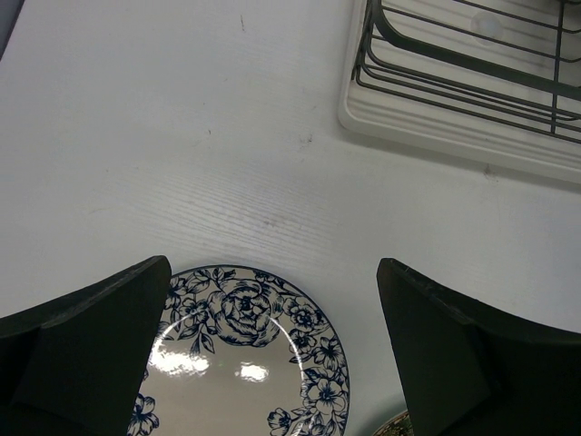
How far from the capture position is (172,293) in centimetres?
29.7

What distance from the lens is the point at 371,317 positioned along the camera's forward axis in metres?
0.332

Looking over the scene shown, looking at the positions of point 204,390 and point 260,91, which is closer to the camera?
point 204,390

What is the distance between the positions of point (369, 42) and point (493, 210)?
21.7 centimetres

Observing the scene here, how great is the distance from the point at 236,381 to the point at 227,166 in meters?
0.191

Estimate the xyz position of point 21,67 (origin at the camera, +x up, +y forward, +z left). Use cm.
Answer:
(14.0, 31.4, 23.8)

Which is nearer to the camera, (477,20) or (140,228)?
(140,228)

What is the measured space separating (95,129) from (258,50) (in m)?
0.169

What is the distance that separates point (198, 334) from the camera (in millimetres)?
305

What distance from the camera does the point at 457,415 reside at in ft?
0.283

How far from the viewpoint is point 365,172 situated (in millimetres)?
345

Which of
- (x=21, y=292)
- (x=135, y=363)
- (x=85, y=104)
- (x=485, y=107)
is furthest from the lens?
(x=485, y=107)

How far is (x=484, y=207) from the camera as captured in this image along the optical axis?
359 mm

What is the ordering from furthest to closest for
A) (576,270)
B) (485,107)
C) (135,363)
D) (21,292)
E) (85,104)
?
(576,270) > (485,107) > (85,104) > (21,292) > (135,363)

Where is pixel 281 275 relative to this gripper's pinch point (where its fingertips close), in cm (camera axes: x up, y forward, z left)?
(-3.0, 17.5, -0.1)

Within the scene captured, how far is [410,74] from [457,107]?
2.18 inches

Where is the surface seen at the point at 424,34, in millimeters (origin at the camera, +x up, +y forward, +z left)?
(186, 345, -135)

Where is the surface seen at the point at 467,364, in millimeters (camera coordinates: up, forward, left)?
(-33, 82, -42)

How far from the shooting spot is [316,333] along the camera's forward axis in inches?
12.23

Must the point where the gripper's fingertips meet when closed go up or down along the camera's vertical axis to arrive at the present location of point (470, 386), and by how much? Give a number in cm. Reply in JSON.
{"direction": "down", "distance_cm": 2.0}

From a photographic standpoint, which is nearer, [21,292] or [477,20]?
[21,292]

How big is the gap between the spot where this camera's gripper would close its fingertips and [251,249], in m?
0.177

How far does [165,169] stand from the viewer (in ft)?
1.053

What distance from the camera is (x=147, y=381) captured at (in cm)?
29.6

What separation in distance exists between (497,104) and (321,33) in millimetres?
186

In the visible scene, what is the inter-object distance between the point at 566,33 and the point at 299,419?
467mm

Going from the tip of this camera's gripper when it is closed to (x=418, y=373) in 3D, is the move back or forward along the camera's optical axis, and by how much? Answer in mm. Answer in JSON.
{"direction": "back", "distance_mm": 40}
